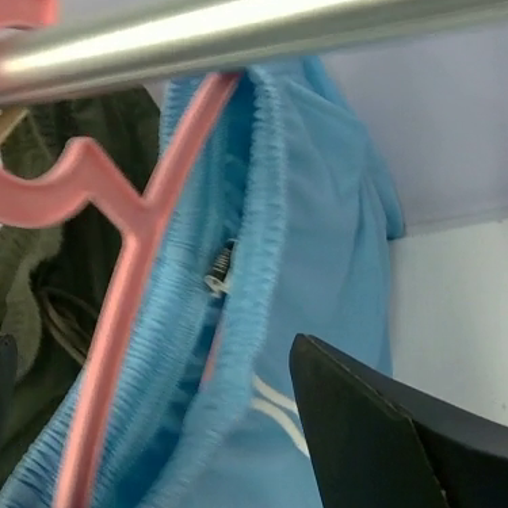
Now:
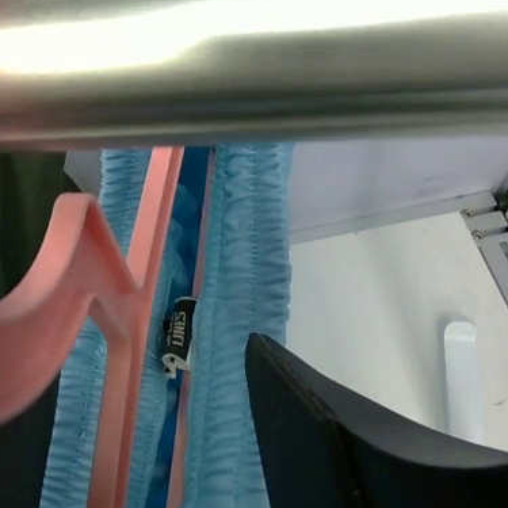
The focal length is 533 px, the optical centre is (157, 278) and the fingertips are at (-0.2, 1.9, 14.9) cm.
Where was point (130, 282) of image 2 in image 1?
[130, 195]
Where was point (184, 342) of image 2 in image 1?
[225, 270]
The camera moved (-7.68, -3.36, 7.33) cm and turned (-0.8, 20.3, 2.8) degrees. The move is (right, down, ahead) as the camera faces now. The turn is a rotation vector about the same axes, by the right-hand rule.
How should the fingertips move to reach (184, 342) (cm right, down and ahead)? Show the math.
In image 1: (225, 270)
Lens distortion: small
Without the rotation = (225, 270) rotated by (0.8, -20.3, -2.8) degrees = (33, 264)
Disparity in x = 33 − 184 = -151 px
Pixels from centre = 33 − 157 = -124 px
Depth = (focal length × move right − pixels from centre × move ahead) ÷ disparity = (533 × (-7.68) − (-124) × 7.33) ÷ (-151) = (-4093.44 − (-908.92)) ÷ (-151) = -3184.52 ÷ (-151) = 21.1 cm
Right of the camera = (x − centre x) × depth ÷ focal length = (184 − 157) × 21.1 ÷ 533 = 1.1 cm
Down from the camera = (y − centre y) × depth ÷ focal length = (342 − 278) × 21.1 ÷ 533 = 2.5 cm
Offset = (right, down, depth) − fingertips = (1.1, 2.5, 21.1) − (-0.2, 1.9, 14.9) = (1.3, 0.6, 6.2) cm
Would the fingertips close on that exact spot? no
